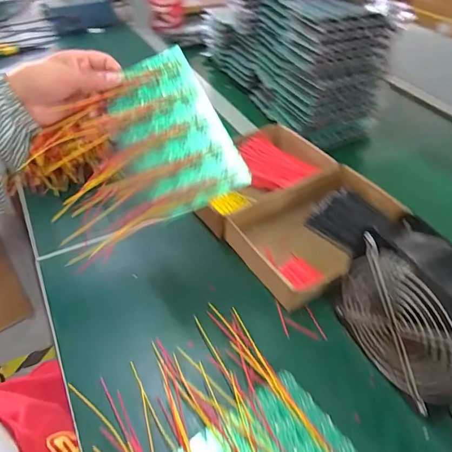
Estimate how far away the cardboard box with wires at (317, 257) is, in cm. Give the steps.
Opposite edges: (253, 273), (365, 177)
Physical span ≈ 20.1 cm
Span in the image = √((365 - 253)² + (273 - 177)²) = 148 px
Focal length ≈ 380 px
Depth = focal length · physical span / span in the image = 380 · 20.1 / 148 = 51.6 cm
